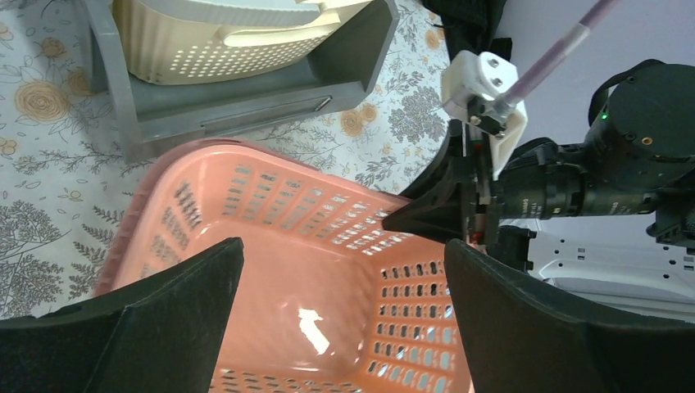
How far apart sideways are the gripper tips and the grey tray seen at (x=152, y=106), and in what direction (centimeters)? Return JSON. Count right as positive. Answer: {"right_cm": -21.2}
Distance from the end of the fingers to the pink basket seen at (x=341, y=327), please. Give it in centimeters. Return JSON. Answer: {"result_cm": 30.9}
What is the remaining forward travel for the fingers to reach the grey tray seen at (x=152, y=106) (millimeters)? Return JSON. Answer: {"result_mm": 241}
